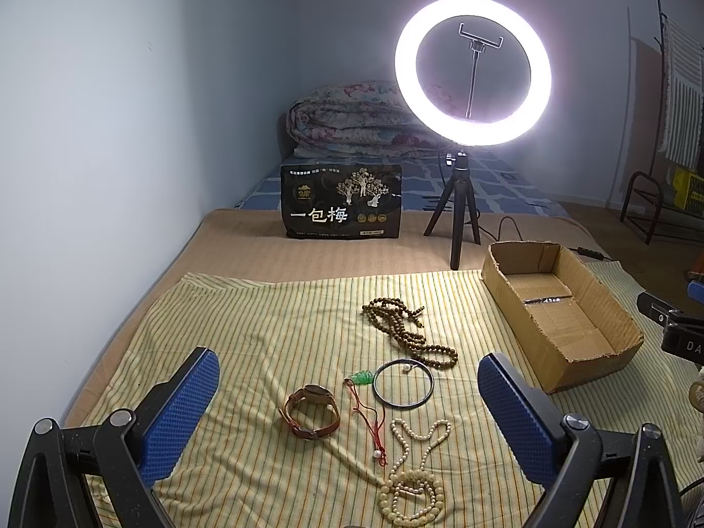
Let me know the length of the black printed bag @ (x=342, y=201). 238 millimetres.
Given the brown leather watch @ (x=312, y=410) and the black printed bag @ (x=342, y=201), return the one farther from the camera. The black printed bag.
depth from camera for the green pendant @ (x=361, y=378) 349 millimetres.
Estimate how far from the lens the yellow striped cloth @ (x=253, y=329) is. 415 millimetres.
Does the black printed bag @ (x=342, y=201) have a width larger than 63 millimetres? (yes/no) Yes.
If I'm looking through this camera, how far away is the tripod @ (x=462, y=196)? 525 millimetres.
Depth reading at the folded quilt @ (x=355, y=117)? 1186 millimetres.
